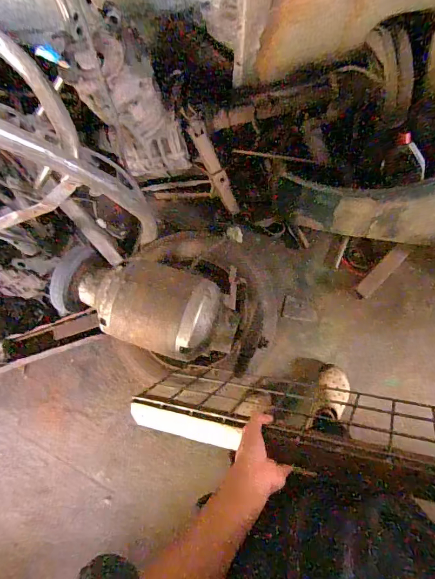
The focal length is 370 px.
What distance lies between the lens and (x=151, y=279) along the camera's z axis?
0.64 metres

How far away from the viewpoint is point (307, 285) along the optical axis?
4.005 feet

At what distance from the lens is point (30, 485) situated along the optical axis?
52.31 inches

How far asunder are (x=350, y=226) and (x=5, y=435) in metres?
1.38

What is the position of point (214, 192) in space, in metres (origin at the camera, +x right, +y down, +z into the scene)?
(-0.008, -0.322, 1.220)

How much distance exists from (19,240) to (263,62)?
83.2cm

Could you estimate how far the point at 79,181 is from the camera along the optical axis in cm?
84.8

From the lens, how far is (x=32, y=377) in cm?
131.1

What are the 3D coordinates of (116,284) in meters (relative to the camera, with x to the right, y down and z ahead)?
(-0.175, -0.010, 0.647)

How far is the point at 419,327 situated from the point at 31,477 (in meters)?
1.41

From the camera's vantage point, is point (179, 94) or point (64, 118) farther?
point (179, 94)

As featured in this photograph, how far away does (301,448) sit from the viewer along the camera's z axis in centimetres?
48.8

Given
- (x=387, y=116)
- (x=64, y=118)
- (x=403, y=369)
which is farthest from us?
(x=403, y=369)

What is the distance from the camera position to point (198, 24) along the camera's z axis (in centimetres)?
103.9

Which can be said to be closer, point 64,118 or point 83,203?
point 64,118

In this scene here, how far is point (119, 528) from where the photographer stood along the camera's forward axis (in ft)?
4.01

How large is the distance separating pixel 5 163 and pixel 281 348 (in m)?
0.93

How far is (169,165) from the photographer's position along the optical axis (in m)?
1.15

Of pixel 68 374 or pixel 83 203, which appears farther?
pixel 68 374

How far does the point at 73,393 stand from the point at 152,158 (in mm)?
832

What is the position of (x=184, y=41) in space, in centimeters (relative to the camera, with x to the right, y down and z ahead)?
(-9.2, -70.0, 103.9)

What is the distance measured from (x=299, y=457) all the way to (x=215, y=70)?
1.05 metres

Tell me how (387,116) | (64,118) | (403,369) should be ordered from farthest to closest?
(403,369), (387,116), (64,118)
